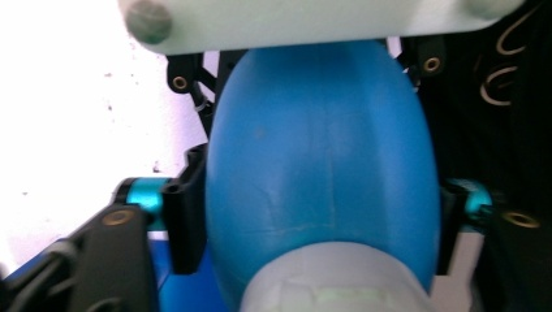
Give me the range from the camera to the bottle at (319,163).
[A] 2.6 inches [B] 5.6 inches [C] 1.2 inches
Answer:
A
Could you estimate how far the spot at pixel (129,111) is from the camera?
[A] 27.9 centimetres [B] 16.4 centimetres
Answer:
A
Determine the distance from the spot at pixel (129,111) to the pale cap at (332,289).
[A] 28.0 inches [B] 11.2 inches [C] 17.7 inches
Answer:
B
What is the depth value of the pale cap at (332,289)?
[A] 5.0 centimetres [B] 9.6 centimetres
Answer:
A
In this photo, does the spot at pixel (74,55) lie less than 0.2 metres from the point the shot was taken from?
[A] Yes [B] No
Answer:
B
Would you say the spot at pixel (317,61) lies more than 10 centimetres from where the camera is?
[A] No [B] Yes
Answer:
A
